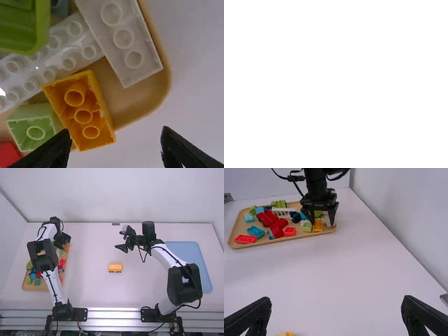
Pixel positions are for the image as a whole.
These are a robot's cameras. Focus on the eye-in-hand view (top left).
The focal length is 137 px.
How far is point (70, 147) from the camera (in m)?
0.10
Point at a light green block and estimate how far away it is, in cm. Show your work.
Pixel: (33, 129)
Opposite edges: (12, 135), (54, 114)
Size in the image = sqrt((54 - 12)^2 + (135 - 114)^2) = 47 px
Actual size ≈ 3.5 cm
Distance from the camera = focal length * actual size / size in the image = 137 * 3.5 / 47 = 10.2 cm
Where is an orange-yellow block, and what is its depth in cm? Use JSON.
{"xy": [83, 111], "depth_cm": 10.3}
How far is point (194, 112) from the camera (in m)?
0.14
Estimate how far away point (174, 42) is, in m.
0.11
